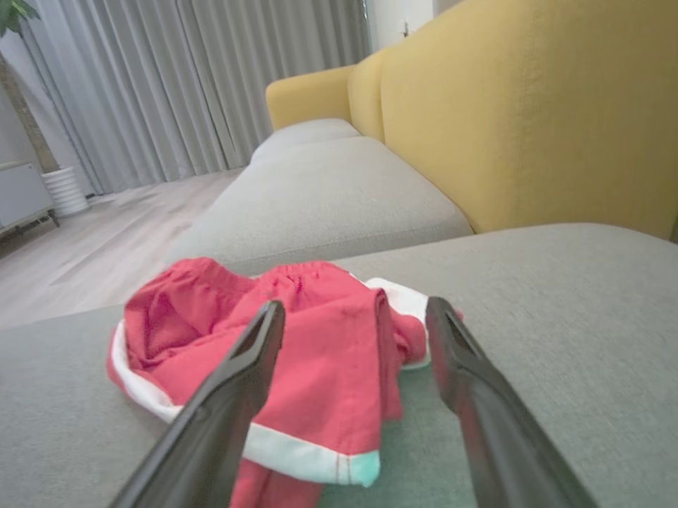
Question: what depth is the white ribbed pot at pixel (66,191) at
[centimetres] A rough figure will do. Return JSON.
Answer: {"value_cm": 281}

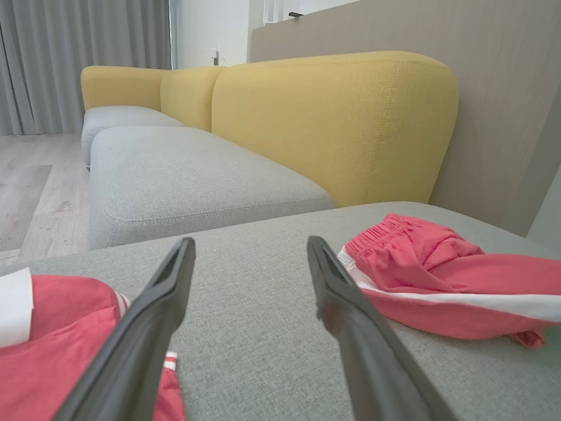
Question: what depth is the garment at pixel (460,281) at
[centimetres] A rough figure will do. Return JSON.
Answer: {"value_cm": 26}

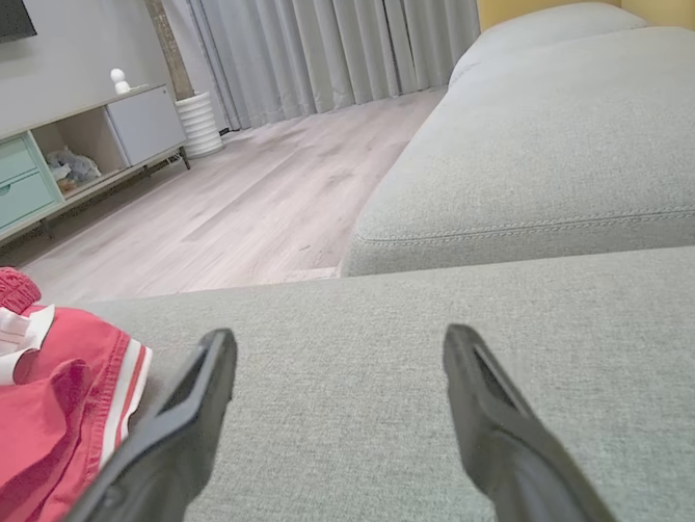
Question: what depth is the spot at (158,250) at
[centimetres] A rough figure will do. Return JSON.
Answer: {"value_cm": 180}

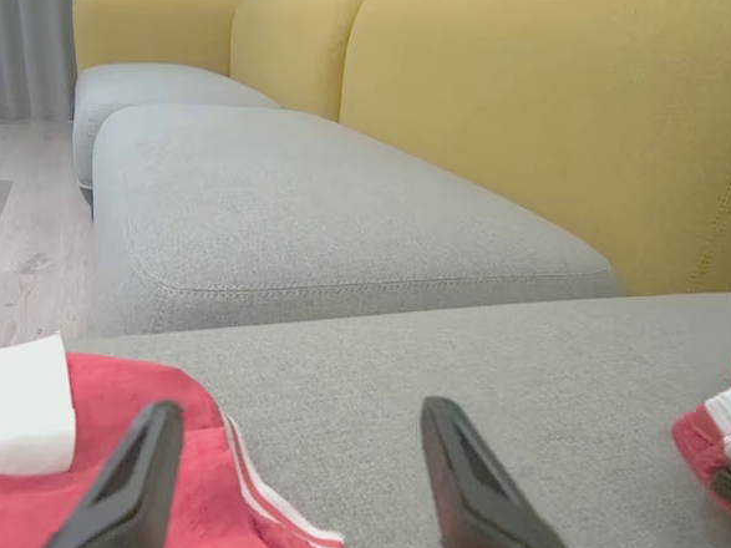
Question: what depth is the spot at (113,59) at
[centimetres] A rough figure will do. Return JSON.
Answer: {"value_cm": 252}

